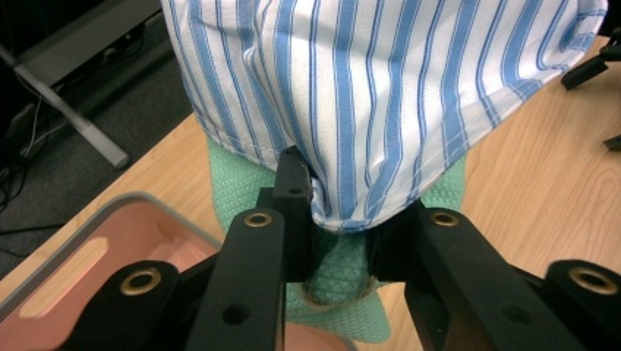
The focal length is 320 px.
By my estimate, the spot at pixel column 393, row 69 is 0.09 metres from the camera.
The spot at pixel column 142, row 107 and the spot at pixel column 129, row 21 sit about 0.40 metres from each other.
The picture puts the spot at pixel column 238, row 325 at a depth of 0.05 metres.
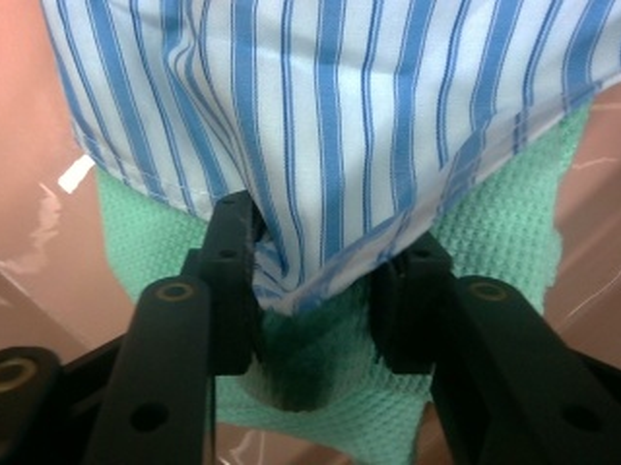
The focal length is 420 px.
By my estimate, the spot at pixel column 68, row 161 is 0.13 metres from the camera.
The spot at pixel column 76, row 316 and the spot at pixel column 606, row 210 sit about 0.17 metres from each other.
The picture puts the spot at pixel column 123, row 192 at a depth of 0.11 metres.
